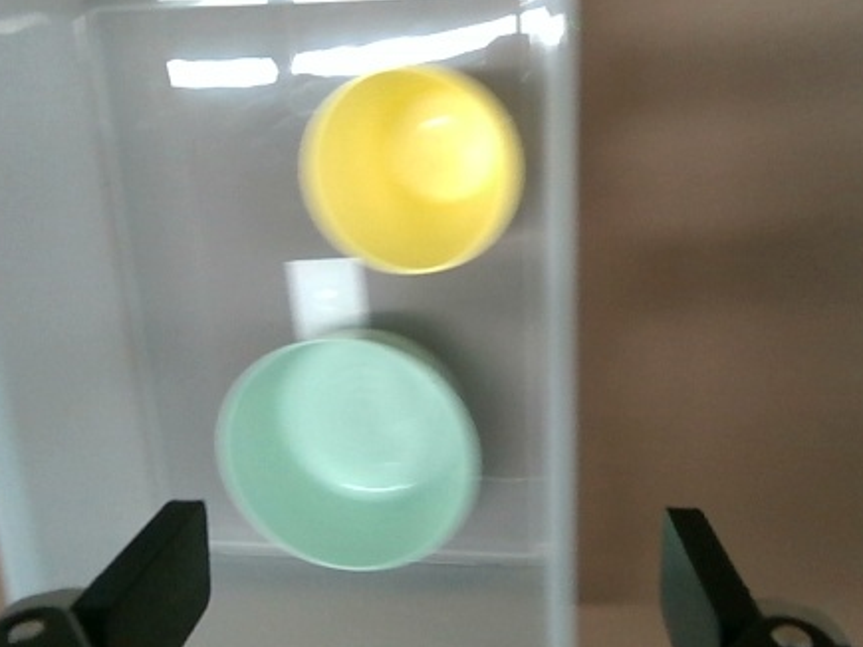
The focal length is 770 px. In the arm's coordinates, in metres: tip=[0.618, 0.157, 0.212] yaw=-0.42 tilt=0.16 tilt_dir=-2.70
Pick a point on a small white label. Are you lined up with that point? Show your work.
Small white label: at (328, 288)
Where the gripper would land: (512, 292)
Gap right in the image ≈ -0.092 m
Gap up in the image ≈ 0.000 m
Image right, in the arm's axes = (cos(yaw), sin(yaw)) = (cos(-0.42), sin(-0.42)) = (0.913, -0.408)
Image up, in the arm's axes = (-sin(yaw), cos(yaw)) = (0.408, 0.913)
Move = gap right × image right + gap up × image up = -0.092 × (0.913, -0.408) + 0.000 × (0.408, 0.913) = (-0.084, 0.038) m
Goal = tip + move = (0.618, 0.157) + (-0.084, 0.038) = (0.534, 0.195) m
Distance to move = √((-0.084)² + 0.038²) = 0.092 m
Lined up (within 0.02 m)? 0.092 ≥ 0.02, so no
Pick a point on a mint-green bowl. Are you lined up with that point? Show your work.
Mint-green bowl: at (346, 437)
Where the gripper would land: (512, 292)
Gap right in the image ≈ -0.088 m
Gap up in the image ≈ -0.080 m
Image right, in the arm's axes = (cos(yaw), sin(yaw)) = (cos(-0.42), sin(-0.42)) = (0.913, -0.408)
Image up, in the arm's axes = (-sin(yaw), cos(yaw)) = (0.408, 0.913)
Move = gap right × image right + gap up × image up = -0.088 × (0.913, -0.408) + (-0.080) × (0.408, 0.913) = (-0.113, -0.037) m
Goal = tip + move = (0.618, 0.157) + (-0.113, -0.037) = (0.505, 0.120) m
Distance to move = √((-0.113)² + (-0.037)²) = 0.119 m
Lined up (within 0.02 m)? 0.119 ≥ 0.02, so no
